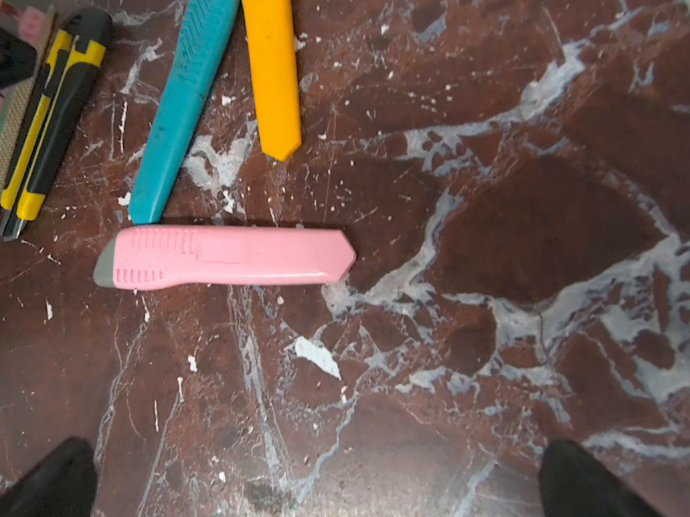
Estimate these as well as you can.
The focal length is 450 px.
### If the yellow-black knife seen at (55, 110) were in the middle of the frame, which direction, left or right, would the camera turn to put the wide pink knife seen at (227, 255) there instead?
right

### If a caption for this image read 'the wide pink knife seen at (227, 255) is on the left, the yellow-black knife seen at (55, 110) is on the right', would the caption contain an error?
yes

### If the items were listed from top to bottom as they appear in the image, would the wide pink knife seen at (227, 255) come before the yellow-black knife seen at (55, 110)?
no

